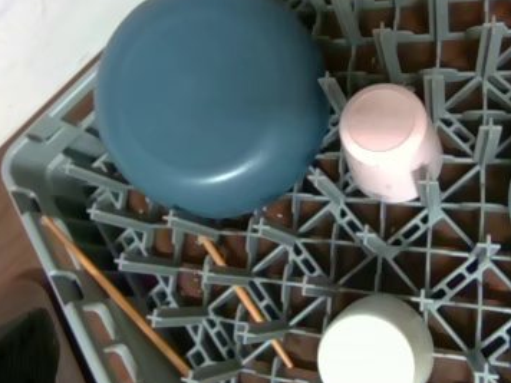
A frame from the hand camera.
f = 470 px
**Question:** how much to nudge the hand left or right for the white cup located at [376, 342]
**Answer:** 57mm right

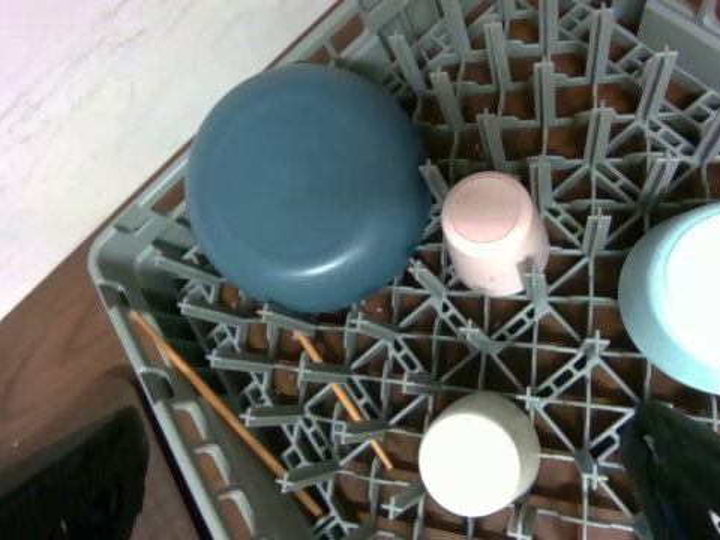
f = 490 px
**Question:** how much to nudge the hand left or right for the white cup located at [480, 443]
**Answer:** 57mm right

